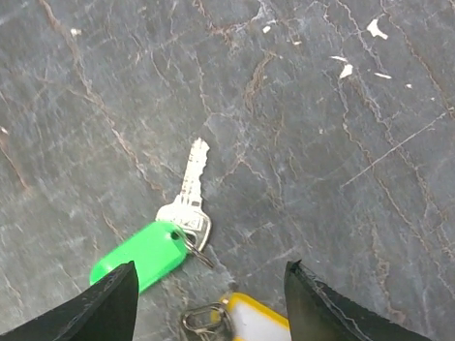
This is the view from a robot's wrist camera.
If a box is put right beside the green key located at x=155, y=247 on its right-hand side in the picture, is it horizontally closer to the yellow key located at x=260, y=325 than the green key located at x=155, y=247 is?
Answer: yes
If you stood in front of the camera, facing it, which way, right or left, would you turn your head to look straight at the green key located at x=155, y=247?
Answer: right
